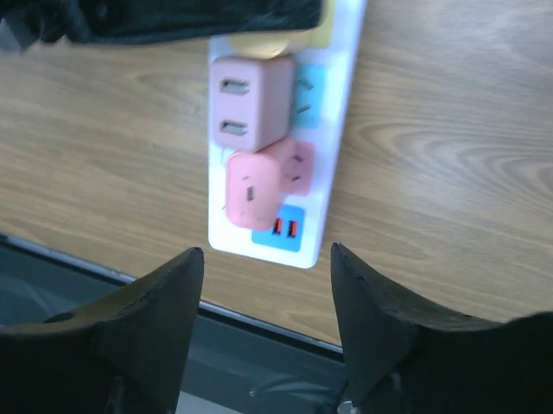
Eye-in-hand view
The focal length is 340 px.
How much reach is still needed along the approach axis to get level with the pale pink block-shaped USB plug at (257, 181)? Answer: 3.5 cm
